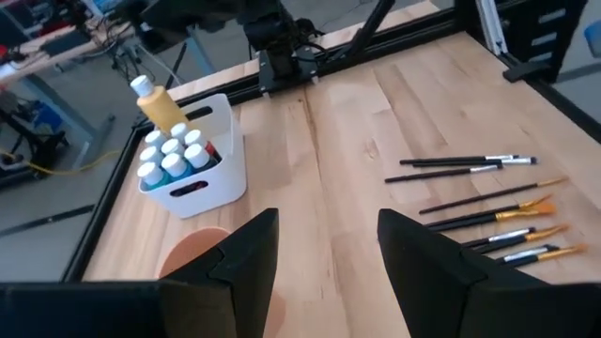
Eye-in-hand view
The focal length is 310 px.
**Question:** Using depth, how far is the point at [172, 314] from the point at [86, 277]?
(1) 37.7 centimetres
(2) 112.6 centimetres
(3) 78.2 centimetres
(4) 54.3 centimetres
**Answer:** 4

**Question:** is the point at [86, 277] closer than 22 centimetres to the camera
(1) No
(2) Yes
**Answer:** 1

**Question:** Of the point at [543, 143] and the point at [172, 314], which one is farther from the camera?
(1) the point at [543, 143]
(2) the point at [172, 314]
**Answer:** 1

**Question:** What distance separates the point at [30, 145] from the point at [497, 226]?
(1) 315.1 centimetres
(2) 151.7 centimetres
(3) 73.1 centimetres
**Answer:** 1

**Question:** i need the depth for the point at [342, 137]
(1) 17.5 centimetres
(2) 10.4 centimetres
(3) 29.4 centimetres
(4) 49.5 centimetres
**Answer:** 4

